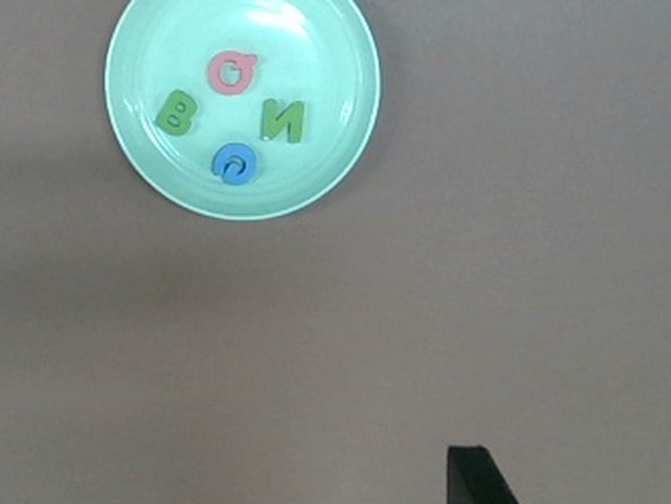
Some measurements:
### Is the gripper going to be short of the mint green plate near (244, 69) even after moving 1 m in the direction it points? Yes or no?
no

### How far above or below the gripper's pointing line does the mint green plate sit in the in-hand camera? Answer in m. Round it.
0.09 m up

